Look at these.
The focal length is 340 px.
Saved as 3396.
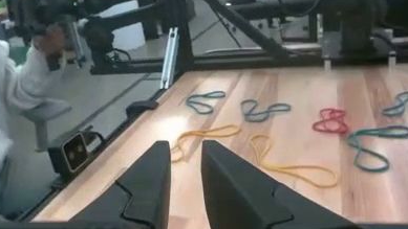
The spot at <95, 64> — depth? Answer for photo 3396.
The estimated depth of the spot at <95, 64> from the camera is 89.5 centimetres.

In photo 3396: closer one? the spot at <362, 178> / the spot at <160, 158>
In the depth comparison of the spot at <362, 178> and the spot at <160, 158>, the closer one is the spot at <160, 158>.

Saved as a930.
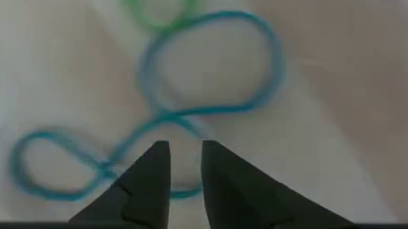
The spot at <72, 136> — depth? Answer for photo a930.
The z-distance from the camera to the spot at <72, 136> is 13.3 centimetres.

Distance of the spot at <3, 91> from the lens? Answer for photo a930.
The camera is separated from the spot at <3, 91> by 13.0 centimetres.

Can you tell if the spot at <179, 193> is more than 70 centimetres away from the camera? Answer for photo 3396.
No.

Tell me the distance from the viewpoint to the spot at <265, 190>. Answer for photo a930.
Measured from the camera, the spot at <265, 190> is 7.5 centimetres away.

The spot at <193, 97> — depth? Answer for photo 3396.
The z-distance from the camera to the spot at <193, 97> is 65.8 centimetres.

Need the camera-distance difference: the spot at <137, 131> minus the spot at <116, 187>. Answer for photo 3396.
The depth gap between the spot at <116, 187> and the farther spot at <137, 131> is 48.4 centimetres.

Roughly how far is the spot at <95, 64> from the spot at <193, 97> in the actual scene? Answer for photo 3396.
The distance from the spot at <95, 64> to the spot at <193, 97> is 37.6 centimetres.

